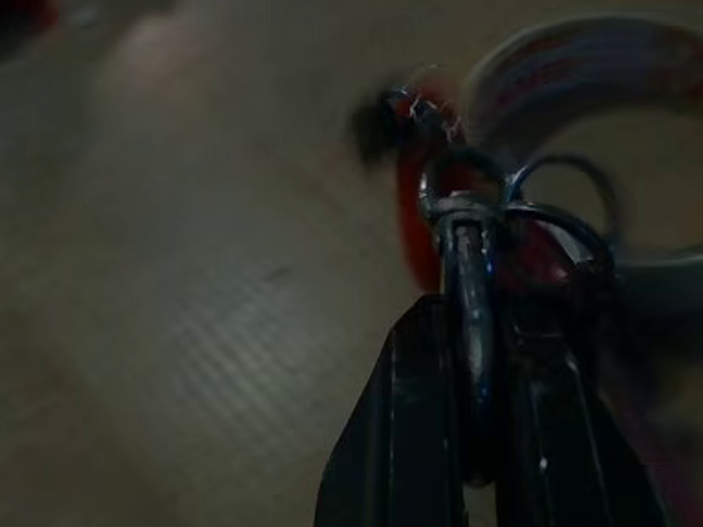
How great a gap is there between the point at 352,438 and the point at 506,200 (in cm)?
6.7

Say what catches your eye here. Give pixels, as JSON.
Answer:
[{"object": "red tag", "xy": [420, 205]}]

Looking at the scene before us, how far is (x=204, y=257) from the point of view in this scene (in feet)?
0.646

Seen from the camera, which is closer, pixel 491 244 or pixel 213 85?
pixel 491 244

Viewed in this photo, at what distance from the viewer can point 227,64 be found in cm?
24.0

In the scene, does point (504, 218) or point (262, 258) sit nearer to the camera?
point (504, 218)

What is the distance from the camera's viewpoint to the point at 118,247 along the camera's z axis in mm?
205

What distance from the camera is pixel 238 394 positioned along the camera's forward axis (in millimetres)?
171

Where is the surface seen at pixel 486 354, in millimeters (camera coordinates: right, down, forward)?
(17, 11, 89)

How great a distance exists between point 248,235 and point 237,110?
0.161 feet

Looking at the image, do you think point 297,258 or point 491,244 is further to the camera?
point 297,258

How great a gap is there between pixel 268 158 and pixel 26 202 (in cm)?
7.3

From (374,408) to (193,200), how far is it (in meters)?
0.142

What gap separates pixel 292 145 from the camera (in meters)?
0.215

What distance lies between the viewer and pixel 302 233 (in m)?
0.197

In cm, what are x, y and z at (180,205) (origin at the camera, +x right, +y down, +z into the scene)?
(-4.8, -1.6, 21.0)

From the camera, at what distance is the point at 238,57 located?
242 mm

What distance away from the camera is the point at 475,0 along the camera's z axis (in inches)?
9.40
